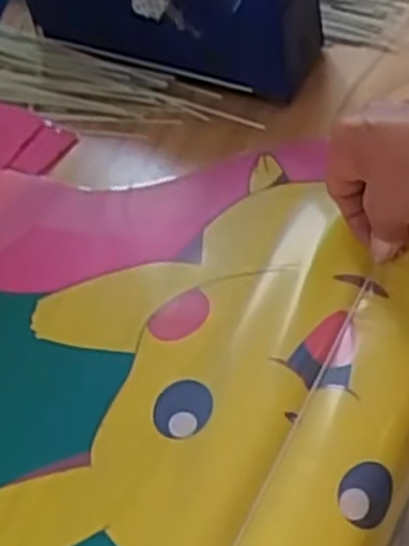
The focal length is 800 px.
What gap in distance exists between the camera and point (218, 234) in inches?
20.95

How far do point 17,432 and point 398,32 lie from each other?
39.1 cm

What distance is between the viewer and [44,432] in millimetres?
469

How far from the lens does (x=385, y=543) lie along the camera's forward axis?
0.407 meters

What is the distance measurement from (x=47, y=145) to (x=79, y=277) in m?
0.110

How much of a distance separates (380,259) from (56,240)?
0.688ft

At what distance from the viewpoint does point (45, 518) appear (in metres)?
0.434

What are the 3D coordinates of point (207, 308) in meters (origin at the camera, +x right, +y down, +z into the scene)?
(0.002, 0.022, 0.505)

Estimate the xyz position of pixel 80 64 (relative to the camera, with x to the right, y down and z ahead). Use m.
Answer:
(-0.085, -0.143, 0.625)

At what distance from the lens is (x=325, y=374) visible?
1.504 ft

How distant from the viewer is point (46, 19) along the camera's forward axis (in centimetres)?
63.9

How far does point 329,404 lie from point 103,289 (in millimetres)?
162

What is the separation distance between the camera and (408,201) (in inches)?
16.99

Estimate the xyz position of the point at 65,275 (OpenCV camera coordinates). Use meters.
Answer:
(-0.087, 0.004, 0.539)

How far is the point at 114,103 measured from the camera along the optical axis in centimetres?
60.9

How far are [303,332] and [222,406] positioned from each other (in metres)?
0.066

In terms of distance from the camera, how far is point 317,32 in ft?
1.996
